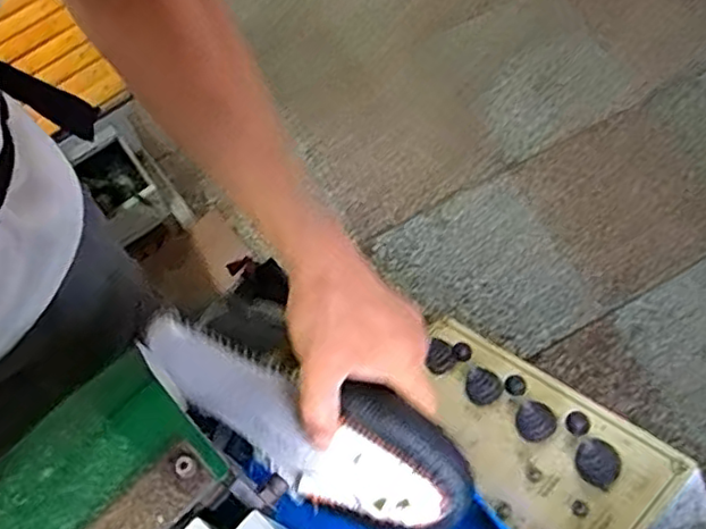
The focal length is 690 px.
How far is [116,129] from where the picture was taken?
1.33m

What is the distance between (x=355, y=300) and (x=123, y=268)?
442mm

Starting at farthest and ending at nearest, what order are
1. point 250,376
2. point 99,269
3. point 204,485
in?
point 99,269 > point 250,376 > point 204,485

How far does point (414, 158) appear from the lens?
1610 millimetres

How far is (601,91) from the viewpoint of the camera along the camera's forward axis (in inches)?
65.89

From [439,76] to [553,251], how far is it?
499 mm

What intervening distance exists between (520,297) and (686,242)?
407mm

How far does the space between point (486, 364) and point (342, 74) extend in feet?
3.49

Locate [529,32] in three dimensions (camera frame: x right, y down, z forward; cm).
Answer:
(44.5, -58.7, 173.6)

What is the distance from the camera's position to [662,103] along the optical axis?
1649 millimetres

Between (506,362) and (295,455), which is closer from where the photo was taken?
(295,455)

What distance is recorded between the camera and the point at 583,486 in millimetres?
656

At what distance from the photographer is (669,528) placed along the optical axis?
62.1 cm

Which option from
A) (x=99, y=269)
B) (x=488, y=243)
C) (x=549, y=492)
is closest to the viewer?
(x=549, y=492)

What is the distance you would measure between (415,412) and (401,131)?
4.058 ft

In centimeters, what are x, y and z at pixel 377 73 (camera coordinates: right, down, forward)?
(5.9, -46.2, 166.0)

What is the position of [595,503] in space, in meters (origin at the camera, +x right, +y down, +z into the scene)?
(0.220, 0.217, 0.640)

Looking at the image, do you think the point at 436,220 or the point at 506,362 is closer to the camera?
the point at 506,362

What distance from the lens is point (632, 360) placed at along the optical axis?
147.9 centimetres

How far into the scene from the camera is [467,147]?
1.61 metres

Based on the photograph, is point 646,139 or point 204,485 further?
point 646,139

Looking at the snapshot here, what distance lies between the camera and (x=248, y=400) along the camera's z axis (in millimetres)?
512

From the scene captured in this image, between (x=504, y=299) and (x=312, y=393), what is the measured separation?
3.729 feet
